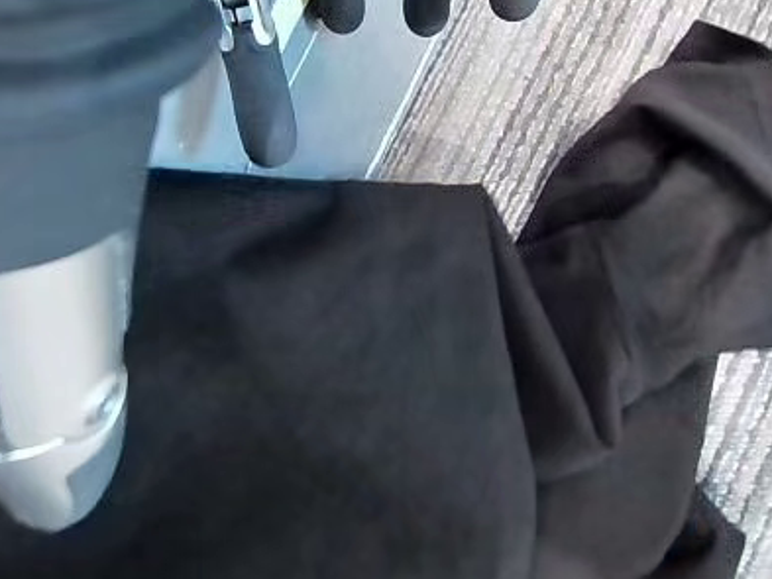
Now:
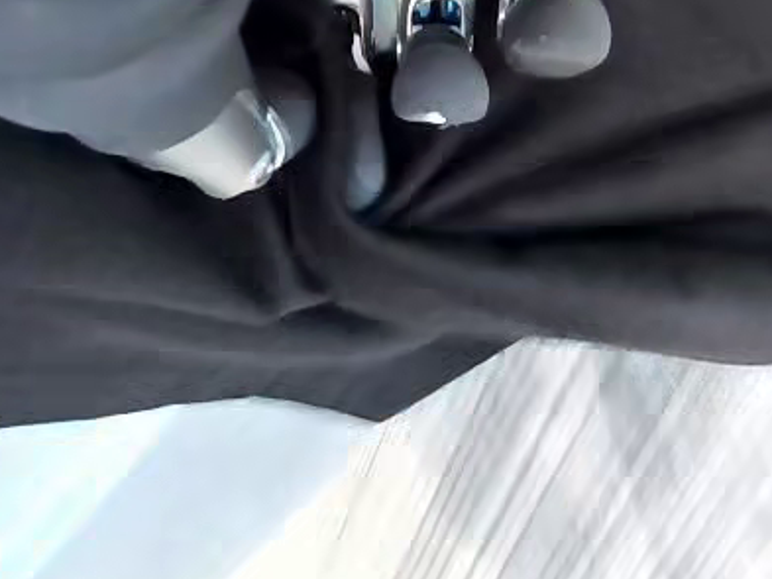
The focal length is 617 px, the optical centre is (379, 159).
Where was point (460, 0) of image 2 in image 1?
moved
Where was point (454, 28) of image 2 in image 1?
moved
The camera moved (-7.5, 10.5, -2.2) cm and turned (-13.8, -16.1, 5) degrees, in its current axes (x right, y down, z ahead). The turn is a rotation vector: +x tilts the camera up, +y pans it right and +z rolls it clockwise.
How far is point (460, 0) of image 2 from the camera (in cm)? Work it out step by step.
Same point in image 1: it moved, so can't triangulate
Depth ≈ 12.1 cm
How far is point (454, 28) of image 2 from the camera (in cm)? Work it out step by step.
Same point in image 1: it moved, so can't triangulate
Depth ≈ 12.3 cm
